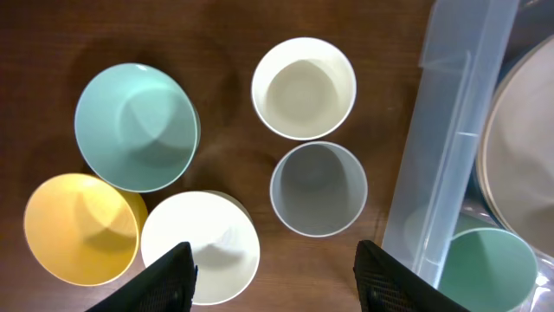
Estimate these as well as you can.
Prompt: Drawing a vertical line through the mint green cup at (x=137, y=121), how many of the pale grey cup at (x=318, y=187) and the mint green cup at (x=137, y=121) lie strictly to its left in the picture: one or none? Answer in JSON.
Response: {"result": "none"}

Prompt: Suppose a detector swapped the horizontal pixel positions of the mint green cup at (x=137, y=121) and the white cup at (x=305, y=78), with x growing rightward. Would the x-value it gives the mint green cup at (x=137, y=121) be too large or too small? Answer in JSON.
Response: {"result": "too large"}

